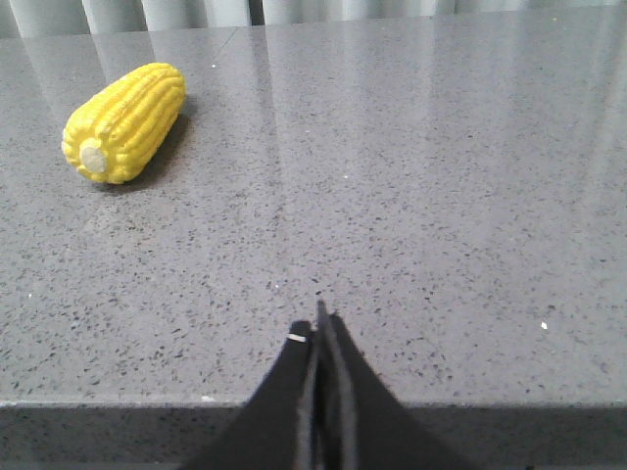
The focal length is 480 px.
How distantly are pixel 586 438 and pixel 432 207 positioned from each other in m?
0.132

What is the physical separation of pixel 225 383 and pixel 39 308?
3.93 inches

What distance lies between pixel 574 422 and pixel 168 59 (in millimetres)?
550

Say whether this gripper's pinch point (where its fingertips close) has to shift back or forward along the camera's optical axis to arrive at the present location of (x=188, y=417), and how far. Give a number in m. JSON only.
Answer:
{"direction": "forward", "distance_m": 0.056}

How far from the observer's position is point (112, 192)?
0.992 ft

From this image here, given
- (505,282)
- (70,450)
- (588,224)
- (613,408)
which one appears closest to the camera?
(613,408)

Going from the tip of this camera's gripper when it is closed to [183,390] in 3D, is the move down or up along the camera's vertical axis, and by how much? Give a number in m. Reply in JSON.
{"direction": "down", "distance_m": 0.028}

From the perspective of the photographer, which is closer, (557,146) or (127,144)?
(127,144)

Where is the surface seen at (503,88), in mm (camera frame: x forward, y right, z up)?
(417, 165, 116)

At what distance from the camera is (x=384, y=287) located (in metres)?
0.214

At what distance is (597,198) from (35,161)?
0.363 meters

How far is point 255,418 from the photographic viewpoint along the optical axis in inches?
2.90

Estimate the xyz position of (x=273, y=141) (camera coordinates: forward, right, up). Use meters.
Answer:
(0.354, -0.027, 0.060)

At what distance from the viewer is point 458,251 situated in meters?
0.232

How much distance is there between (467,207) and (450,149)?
0.075 metres

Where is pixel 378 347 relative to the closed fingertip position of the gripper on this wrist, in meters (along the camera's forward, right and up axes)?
(0.069, 0.023, -0.016)

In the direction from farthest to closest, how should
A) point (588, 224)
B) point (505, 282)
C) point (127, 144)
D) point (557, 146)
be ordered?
point (557, 146)
point (127, 144)
point (588, 224)
point (505, 282)

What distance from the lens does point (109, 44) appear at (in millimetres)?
650

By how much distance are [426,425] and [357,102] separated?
301 millimetres

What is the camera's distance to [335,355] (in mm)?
92

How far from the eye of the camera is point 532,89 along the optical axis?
1.347ft

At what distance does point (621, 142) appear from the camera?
1.041ft

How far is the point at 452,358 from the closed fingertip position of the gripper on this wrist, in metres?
0.082

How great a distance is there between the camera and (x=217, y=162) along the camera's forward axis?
33.1cm

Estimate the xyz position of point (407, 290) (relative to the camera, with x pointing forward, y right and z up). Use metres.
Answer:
(0.211, 0.042, -0.029)

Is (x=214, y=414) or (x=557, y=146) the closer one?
(x=214, y=414)

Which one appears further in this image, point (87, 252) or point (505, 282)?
point (87, 252)
